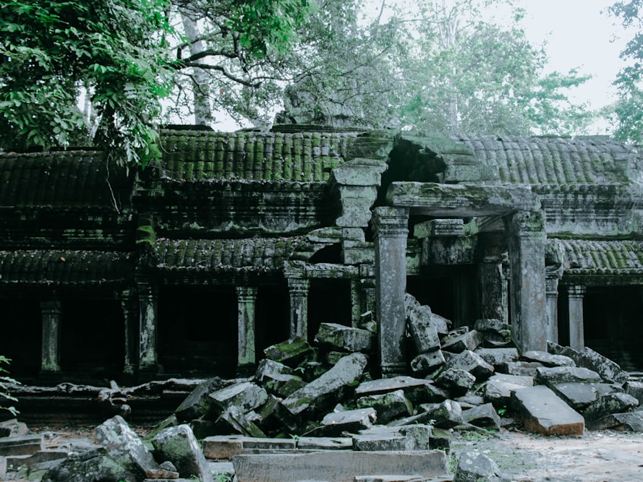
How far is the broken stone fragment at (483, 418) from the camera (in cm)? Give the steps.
Edge pixels: (461, 411), (500, 418)
True span ≈ 40.4 cm
Span in the image = √((500 - 461)² + (418 - 411)²) = 40 px
Focal length ≈ 660 px
Distance from the camera = focal length · true span / span in the image = 660 · 40.4 / 40 = 666.6 cm
